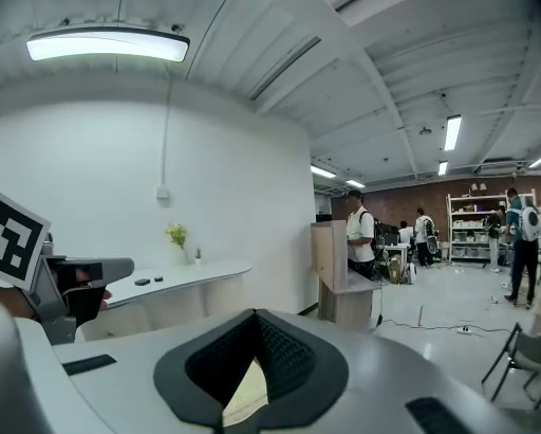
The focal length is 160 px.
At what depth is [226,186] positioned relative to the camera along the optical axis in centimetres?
144.8

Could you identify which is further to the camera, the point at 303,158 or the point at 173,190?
the point at 303,158

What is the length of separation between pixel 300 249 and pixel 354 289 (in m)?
0.890

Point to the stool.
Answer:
[244, 392]

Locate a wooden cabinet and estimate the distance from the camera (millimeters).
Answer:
[331, 256], 1299 millimeters

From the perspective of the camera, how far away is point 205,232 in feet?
4.213

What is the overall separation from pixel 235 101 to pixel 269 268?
6.277 feet

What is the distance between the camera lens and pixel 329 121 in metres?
2.214

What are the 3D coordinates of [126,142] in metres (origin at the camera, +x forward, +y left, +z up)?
(0.922, 1.107, 0.612)

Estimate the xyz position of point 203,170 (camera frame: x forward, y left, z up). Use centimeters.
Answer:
(132.0, 58.5, 41.3)

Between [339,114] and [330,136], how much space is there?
53.8cm

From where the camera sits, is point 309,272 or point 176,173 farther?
point 309,272

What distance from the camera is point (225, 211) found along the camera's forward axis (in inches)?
55.88

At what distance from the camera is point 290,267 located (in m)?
1.869

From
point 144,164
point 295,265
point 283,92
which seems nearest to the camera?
point 144,164

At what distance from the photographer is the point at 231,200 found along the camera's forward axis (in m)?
1.468

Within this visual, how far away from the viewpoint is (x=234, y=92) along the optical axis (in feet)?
5.190

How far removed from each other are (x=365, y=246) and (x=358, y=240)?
118 millimetres

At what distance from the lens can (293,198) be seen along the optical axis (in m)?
2.002
